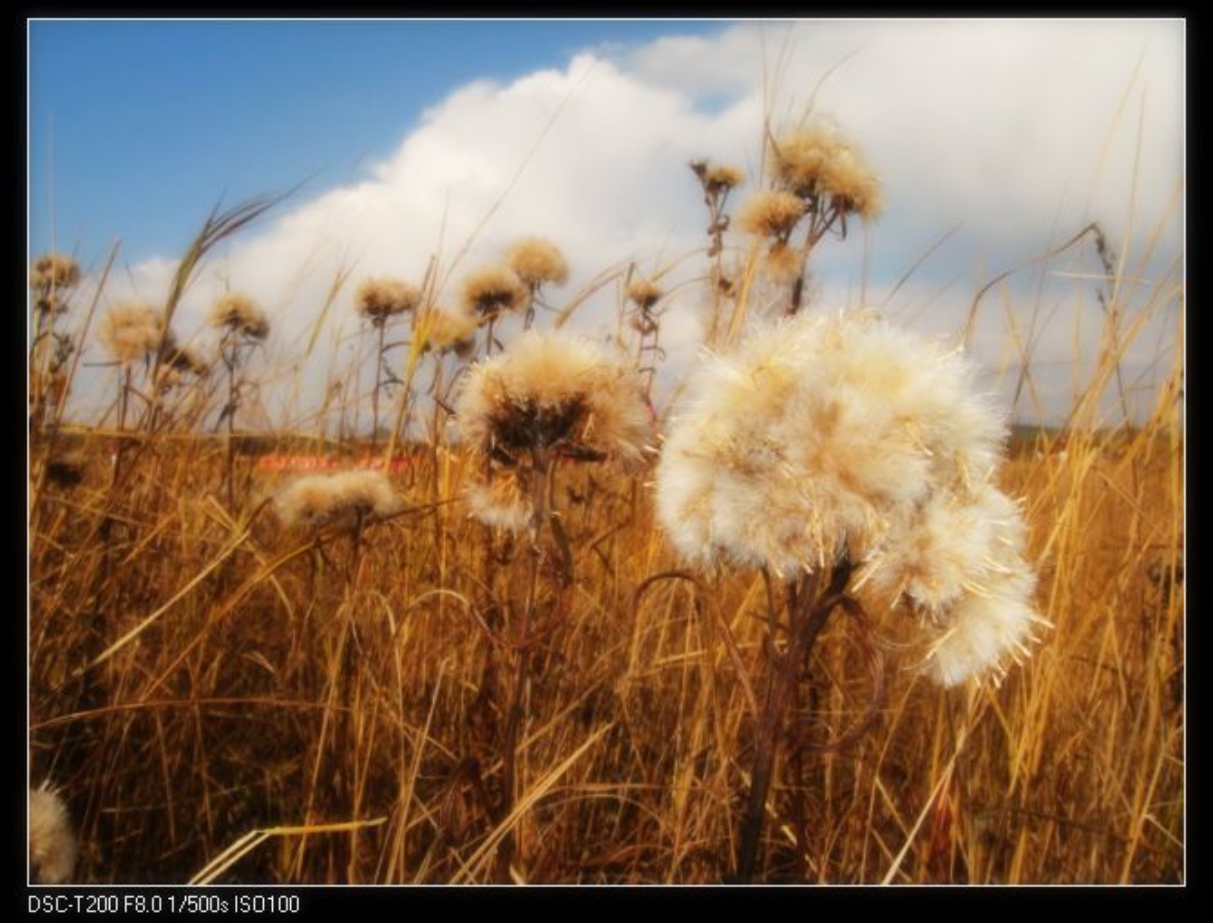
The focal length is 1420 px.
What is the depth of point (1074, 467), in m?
0.67
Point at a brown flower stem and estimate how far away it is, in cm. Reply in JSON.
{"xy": [522, 659], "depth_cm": 51.1}
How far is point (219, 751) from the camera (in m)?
0.67
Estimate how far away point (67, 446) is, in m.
0.69
